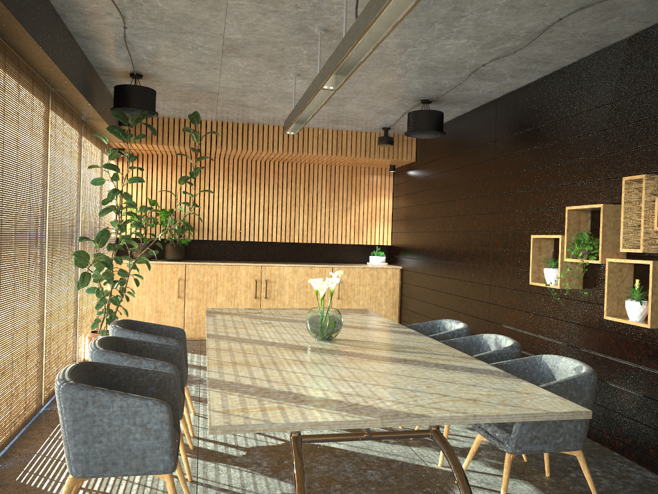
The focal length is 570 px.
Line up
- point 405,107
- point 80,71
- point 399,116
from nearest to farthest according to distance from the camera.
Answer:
point 80,71, point 405,107, point 399,116

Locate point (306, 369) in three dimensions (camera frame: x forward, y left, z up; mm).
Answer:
(3437, 134, -738)

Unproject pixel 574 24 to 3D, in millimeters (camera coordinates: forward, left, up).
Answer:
(4564, -1963, 1778)

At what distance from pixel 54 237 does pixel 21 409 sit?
5.68ft

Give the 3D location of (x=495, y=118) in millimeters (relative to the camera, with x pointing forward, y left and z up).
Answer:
(6952, -2026, 1572)

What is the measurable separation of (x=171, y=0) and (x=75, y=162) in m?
2.90

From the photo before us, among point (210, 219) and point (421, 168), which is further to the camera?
point (210, 219)

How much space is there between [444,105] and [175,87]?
3.39 meters

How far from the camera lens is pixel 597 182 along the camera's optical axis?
16.7ft

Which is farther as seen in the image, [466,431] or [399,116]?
[399,116]

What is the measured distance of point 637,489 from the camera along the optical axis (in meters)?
4.08

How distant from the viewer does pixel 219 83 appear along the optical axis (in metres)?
6.68

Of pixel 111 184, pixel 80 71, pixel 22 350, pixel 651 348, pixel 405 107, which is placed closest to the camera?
pixel 651 348

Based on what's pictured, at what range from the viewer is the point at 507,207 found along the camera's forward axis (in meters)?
6.61

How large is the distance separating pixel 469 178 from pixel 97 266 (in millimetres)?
4794

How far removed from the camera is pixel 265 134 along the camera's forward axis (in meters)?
8.99

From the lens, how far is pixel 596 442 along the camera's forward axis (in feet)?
16.5

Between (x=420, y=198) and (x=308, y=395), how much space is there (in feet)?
22.3

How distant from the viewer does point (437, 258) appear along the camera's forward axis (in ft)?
28.1

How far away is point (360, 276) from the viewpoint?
9917mm

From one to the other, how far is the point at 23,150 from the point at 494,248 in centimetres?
508

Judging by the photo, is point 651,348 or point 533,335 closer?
point 651,348

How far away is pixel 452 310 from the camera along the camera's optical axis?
26.2ft
